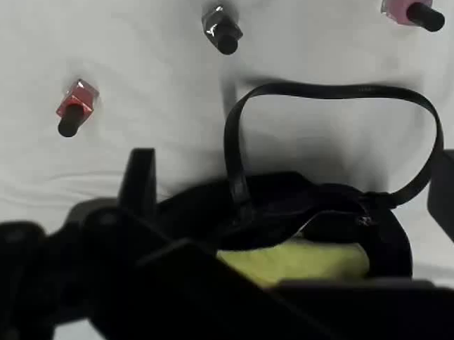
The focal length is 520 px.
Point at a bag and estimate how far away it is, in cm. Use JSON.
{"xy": [243, 213], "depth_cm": 45.6}
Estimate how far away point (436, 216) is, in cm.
15.8
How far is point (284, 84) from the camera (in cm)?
53.0
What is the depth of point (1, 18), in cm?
49.3
